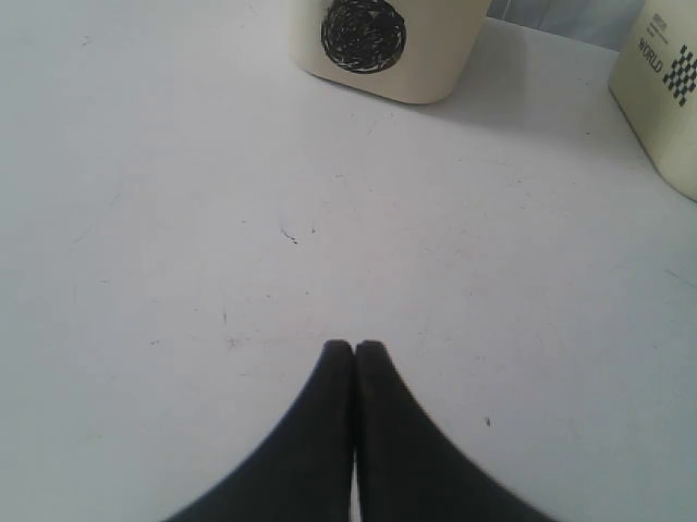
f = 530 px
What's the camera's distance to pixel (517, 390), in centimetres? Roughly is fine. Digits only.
24
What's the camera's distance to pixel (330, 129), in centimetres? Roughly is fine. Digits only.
37
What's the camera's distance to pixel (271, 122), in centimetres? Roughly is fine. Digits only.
36
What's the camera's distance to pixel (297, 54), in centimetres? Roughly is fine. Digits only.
41
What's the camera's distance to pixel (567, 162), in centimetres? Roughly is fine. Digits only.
39
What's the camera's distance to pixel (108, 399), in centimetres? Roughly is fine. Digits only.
20
